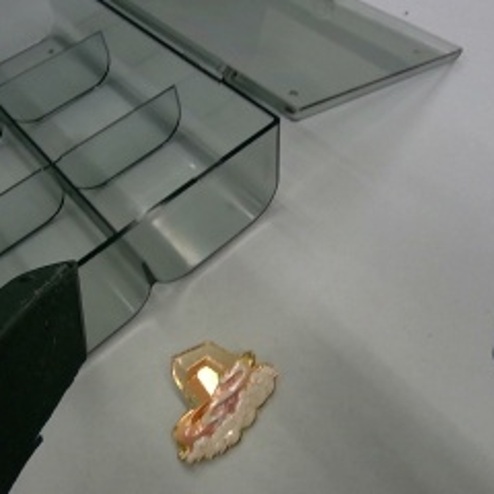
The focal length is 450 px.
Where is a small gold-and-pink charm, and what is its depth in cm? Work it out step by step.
Location: (225, 383)
Opposite edges: (225, 350), (225, 449)
Span in the image = 449 - 350 = 99 px
Physical span ~ 2.9 cm
Distance from the camera = focal length * physical span / span in the image = 450 * 2.9 / 99 = 13.2 cm
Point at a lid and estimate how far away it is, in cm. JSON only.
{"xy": [305, 54], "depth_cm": 22.8}
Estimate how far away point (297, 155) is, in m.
0.19
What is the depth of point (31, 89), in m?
0.20
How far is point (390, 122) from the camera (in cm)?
19.8
